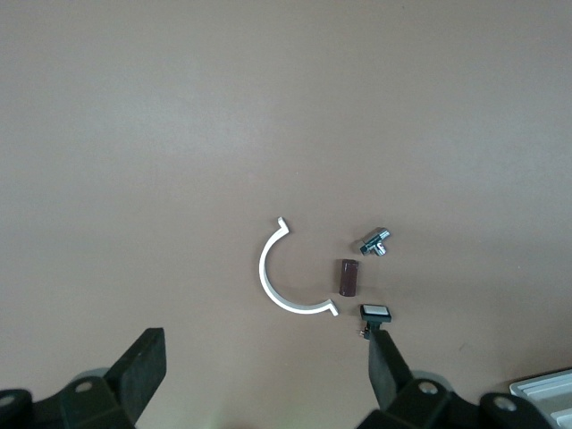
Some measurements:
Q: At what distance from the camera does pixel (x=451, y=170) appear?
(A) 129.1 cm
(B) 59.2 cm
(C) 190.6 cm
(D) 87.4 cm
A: B
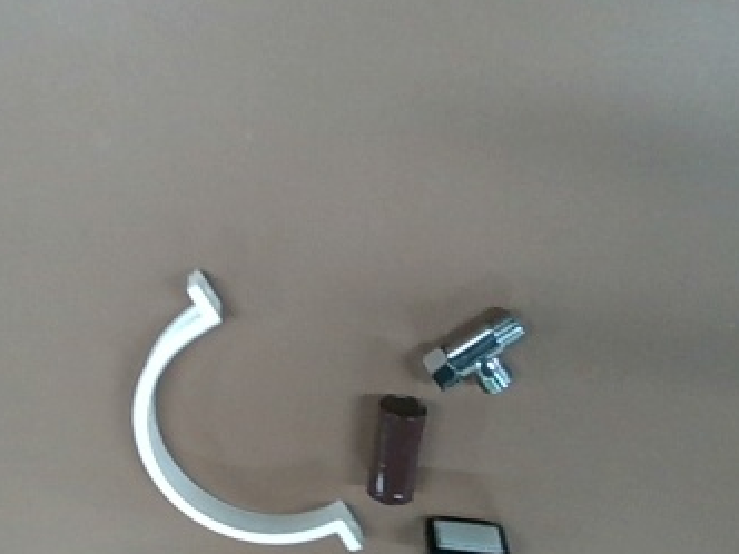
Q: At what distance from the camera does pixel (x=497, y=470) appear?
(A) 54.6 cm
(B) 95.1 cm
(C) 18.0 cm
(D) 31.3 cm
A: A
